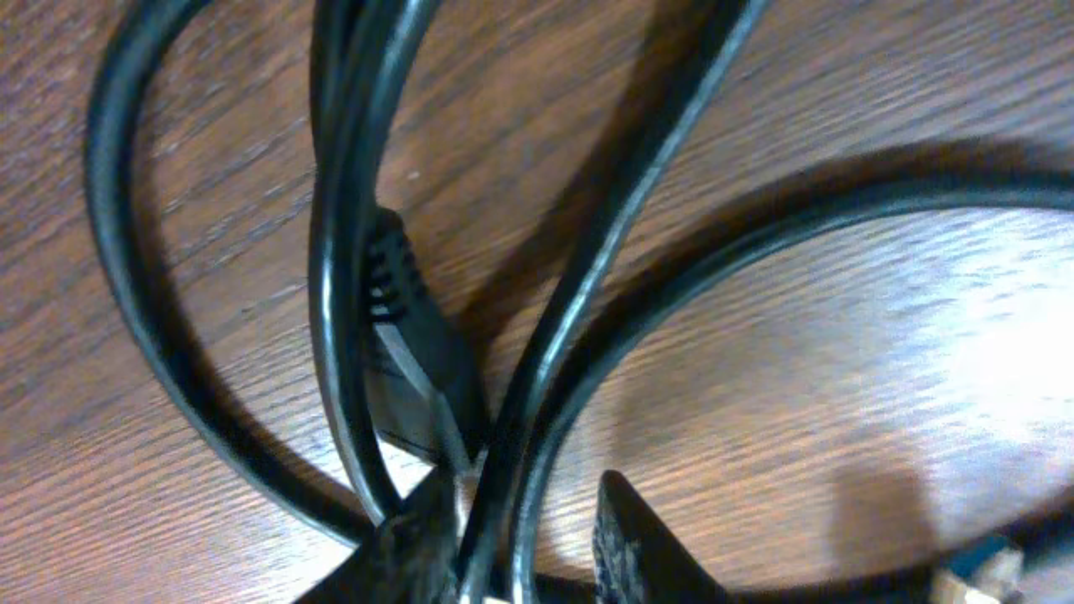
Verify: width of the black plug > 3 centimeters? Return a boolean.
false
